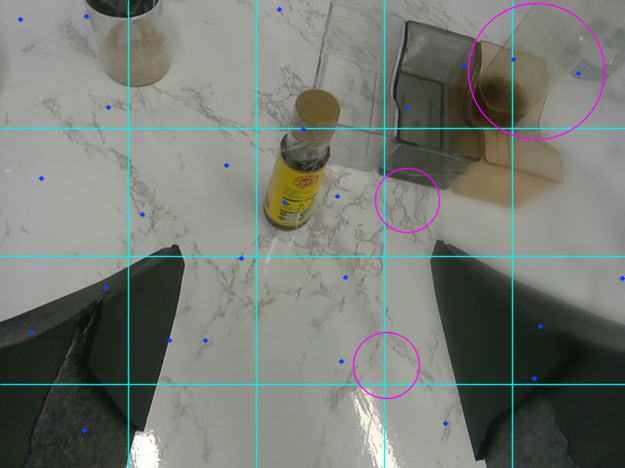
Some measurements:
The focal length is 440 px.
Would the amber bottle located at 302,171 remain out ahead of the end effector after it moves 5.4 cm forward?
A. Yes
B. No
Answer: A
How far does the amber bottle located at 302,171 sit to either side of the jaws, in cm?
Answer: 0.3 cm left.
